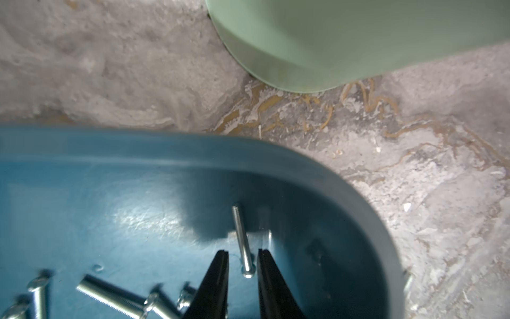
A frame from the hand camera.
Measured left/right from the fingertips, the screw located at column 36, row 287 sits 119 mm left.
